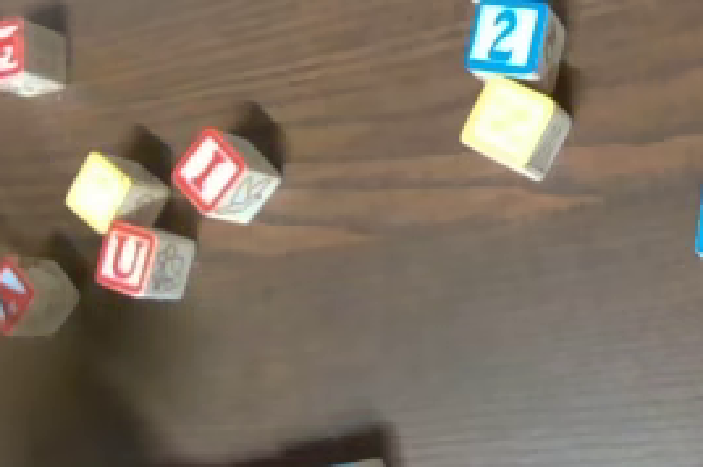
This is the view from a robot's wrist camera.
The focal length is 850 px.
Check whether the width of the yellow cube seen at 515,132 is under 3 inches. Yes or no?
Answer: Yes.
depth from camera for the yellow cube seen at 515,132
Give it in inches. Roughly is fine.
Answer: About 13 inches.
